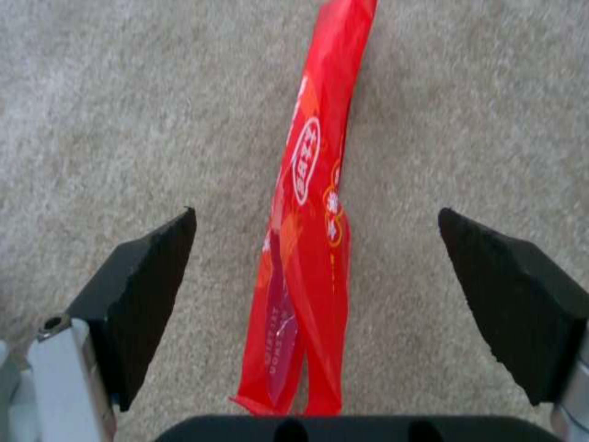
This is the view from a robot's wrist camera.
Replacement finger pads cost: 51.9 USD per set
Prompt: Let me know the depth of the spot at pixel (510, 170).
Response: 18.5 cm

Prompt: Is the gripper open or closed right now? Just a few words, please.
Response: It is open.

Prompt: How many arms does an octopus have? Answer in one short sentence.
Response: An octopus has eight arms.

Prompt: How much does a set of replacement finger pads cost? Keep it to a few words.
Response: 51.9 USD

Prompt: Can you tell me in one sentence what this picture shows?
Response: A crumpled, shiny red wrapper lies on a speckled grey surface between the two black fingers of a gripper.

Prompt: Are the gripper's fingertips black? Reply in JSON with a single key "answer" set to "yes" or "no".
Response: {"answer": "yes"}

